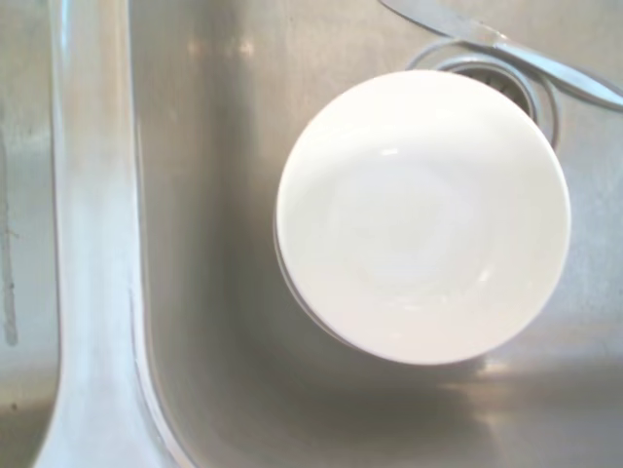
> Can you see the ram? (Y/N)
N
